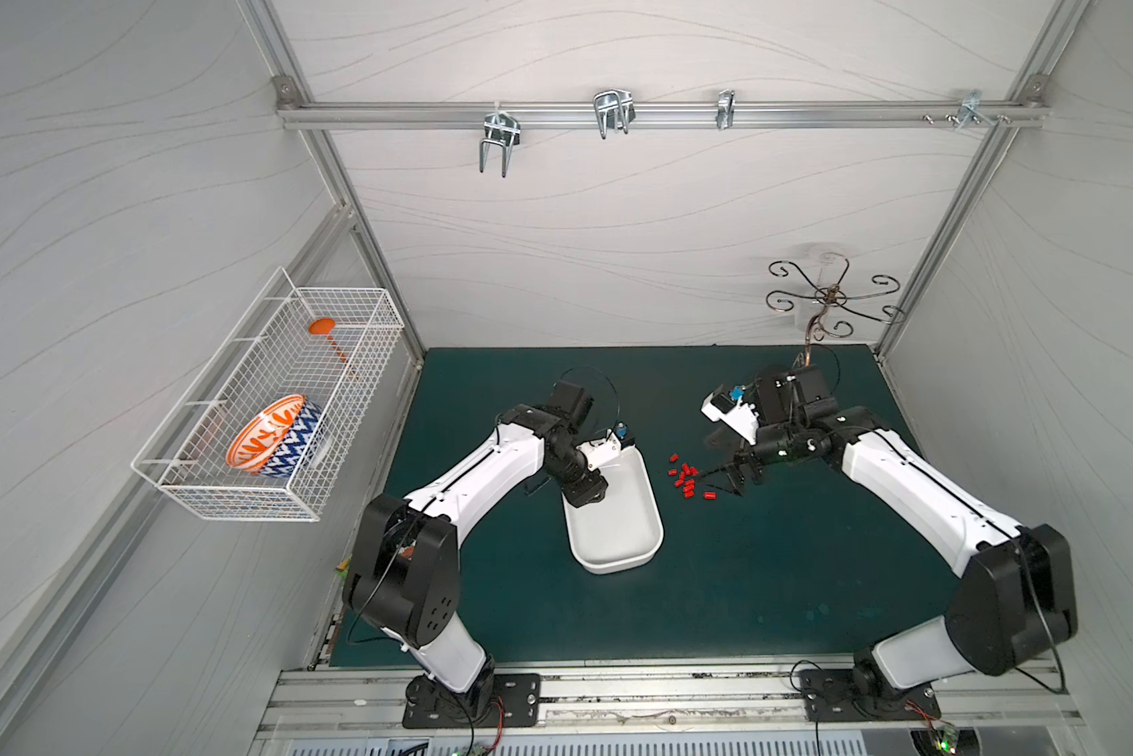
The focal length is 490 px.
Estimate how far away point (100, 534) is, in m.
0.509
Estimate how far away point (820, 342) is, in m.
0.953
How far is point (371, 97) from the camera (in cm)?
81.7
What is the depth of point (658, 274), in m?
1.140
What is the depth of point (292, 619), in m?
0.802
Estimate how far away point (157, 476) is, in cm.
54.9
